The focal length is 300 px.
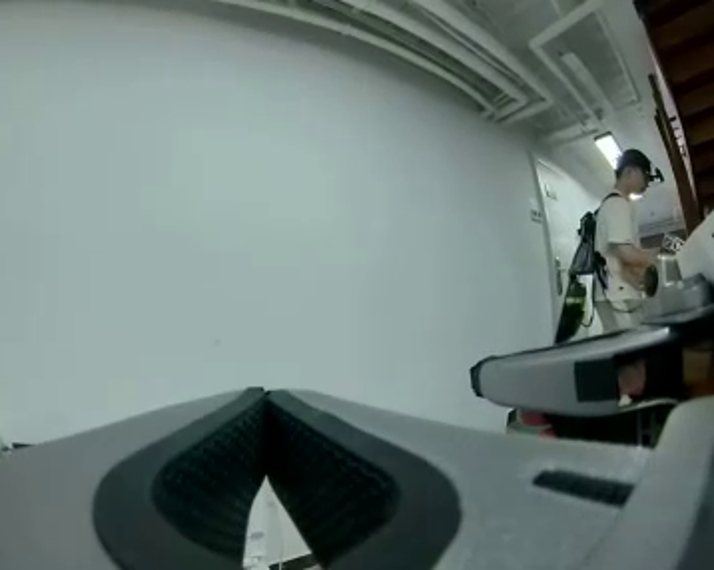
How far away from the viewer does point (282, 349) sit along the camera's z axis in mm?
1064

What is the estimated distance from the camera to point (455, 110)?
1.897m

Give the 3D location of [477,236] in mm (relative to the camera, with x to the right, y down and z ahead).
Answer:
(737, -282, 1857)

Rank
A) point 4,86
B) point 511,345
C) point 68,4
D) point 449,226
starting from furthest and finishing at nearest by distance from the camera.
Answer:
1. point 511,345
2. point 449,226
3. point 68,4
4. point 4,86

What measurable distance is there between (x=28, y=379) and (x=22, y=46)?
4.052 feet

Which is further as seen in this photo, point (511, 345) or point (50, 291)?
point (511, 345)

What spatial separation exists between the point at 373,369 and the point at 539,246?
1908mm

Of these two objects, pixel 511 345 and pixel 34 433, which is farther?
pixel 511 345

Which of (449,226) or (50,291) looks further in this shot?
(449,226)

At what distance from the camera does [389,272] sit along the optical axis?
139.7 cm

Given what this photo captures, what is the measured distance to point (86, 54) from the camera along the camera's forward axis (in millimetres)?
616

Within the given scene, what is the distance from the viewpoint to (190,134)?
87.7cm

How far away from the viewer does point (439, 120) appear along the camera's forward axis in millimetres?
1764

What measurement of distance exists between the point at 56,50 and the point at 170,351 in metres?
1.224

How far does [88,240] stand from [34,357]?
0.410 meters

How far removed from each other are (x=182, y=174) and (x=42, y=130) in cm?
52.7

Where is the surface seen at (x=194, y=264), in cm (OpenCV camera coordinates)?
(-52.3, -6.2, 88.1)

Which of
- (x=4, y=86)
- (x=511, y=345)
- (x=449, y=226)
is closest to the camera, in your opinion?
(x=4, y=86)

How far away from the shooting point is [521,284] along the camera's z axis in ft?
7.121

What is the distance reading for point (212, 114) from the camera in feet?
3.044

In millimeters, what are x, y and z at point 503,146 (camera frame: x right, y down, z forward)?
(1198, -1038, 2255)

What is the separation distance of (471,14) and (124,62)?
6.308ft

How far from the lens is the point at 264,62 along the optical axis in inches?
42.21
